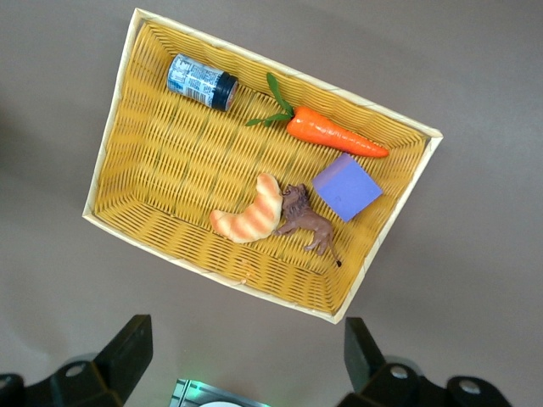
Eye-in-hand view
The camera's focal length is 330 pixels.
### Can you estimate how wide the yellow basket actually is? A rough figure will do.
approx. 38 cm

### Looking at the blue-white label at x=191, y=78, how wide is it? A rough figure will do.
approx. 6 cm

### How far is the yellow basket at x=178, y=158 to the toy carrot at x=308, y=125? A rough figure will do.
approx. 19 cm

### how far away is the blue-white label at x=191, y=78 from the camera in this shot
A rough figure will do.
approx. 40 cm

